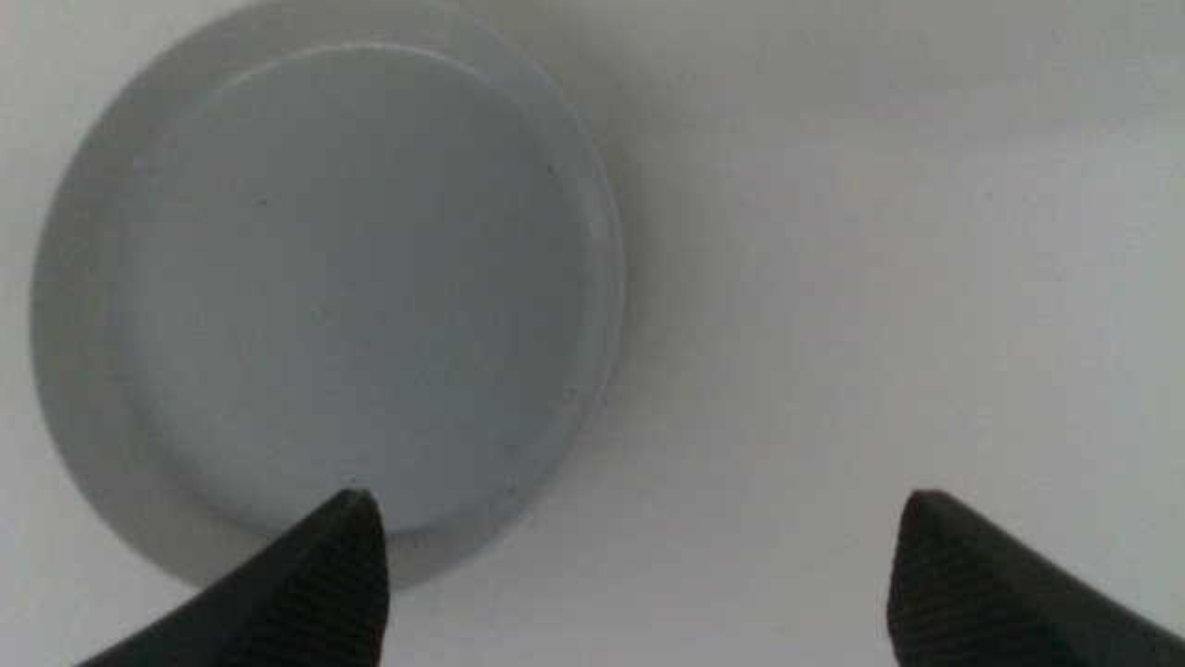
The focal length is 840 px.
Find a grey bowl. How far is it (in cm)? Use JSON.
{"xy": [332, 280], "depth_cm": 26.5}
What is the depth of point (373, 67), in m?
0.270
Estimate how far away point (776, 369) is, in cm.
24.9
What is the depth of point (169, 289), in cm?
27.3
